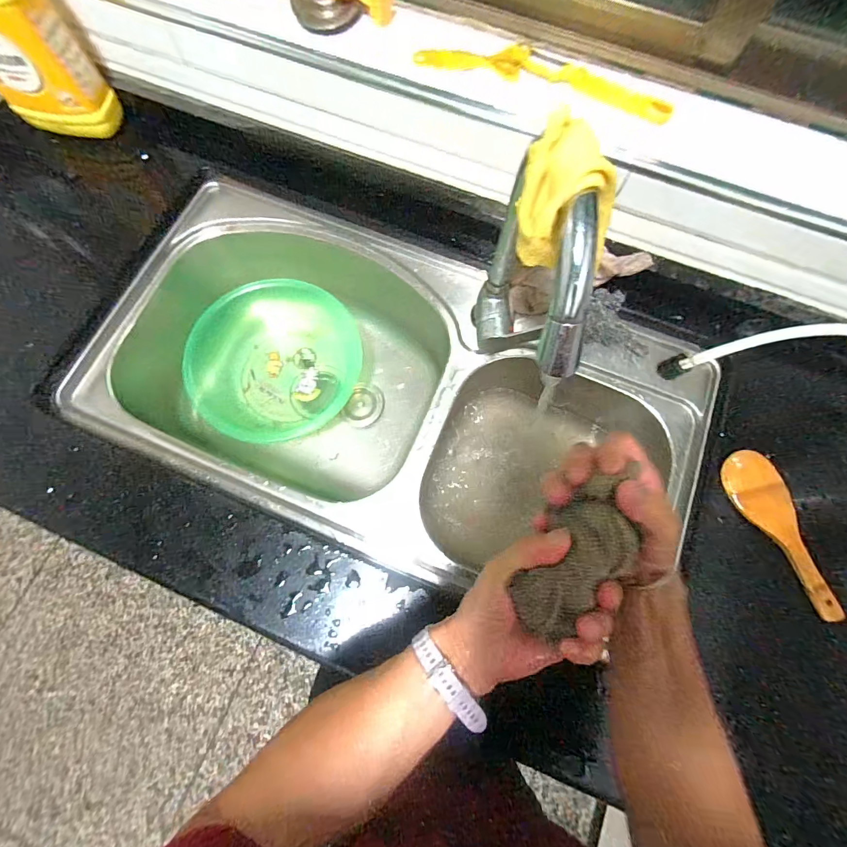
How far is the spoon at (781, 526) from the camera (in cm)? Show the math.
Opposite edges: (728, 456), (846, 616)
True span across the view: about 23.6 cm
Apparent span = sqrt((846 - 728)^2 + (616 - 456)^2) = 199 px
Focal length: about 390 px
Depth = focal length * true span / apparent span = 390 * 23.6 / 199 = 46.3 cm
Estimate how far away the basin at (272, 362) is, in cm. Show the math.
Opposite edges: (181, 363), (363, 363)
True span across the view: about 33.9 cm
Apparent span = 363 - 181 = 182 px
Depth = focal length * true span / apparent span = 390 * 33.9 / 182 = 72.6 cm
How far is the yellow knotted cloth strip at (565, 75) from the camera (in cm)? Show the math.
Opposite edges: (416, 52), (673, 115)
True span across the view: about 29.8 cm
Apparent span = sqrt((673 - 416)^2 + (115 - 52)^2) = 265 px
Depth = focal length * true span / apparent span = 390 * 29.8 / 265 = 43.9 cm
